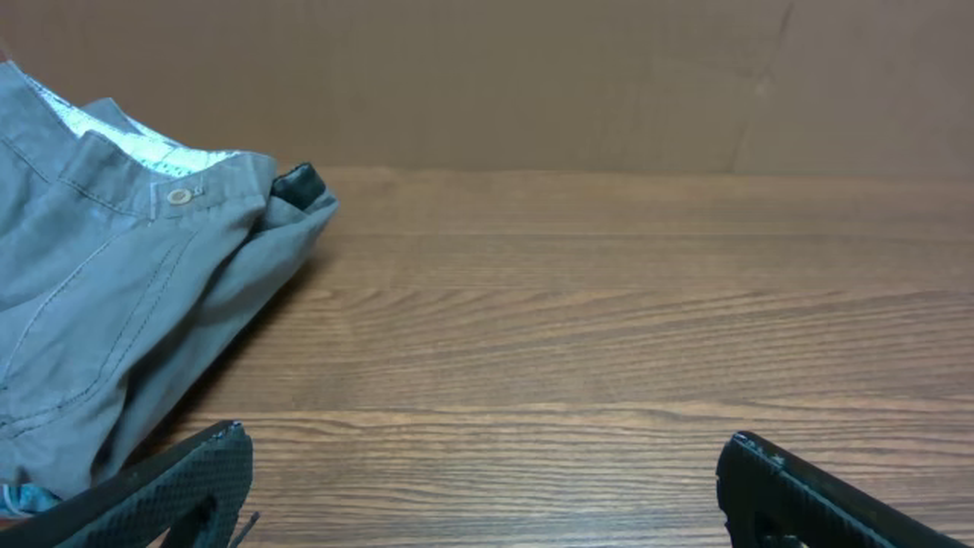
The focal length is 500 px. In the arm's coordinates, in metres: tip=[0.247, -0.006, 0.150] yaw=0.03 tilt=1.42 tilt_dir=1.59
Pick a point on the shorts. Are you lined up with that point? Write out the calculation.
Shorts: at (107, 306)
Going straight down, the gripper lands: below the picture
Offset right in the picture ≈ -0.174 m
Offset up in the picture ≈ 0.121 m
Picture right, in the arm's axes = (cos(yaw), sin(yaw)) = (cos(0.03), sin(0.03)) = (1.000, 0.030)
Picture up, in the arm's axes = (-sin(yaw), cos(yaw)) = (-0.030, 1.000)
Move = offset right × picture right + offset up × picture up = -0.174 × (1.000, 0.030) + 0.121 × (-0.030, 1.000) = (-0.178, 0.116) m
Goal = tip + move = (0.247, -0.006) + (-0.178, 0.116) = (0.069, 0.110) m
Distance to move = √((-0.178)² + 0.116²) = 0.212 m
Lined up (within 0.02 m)? 0.212 ≥ 0.02, so no
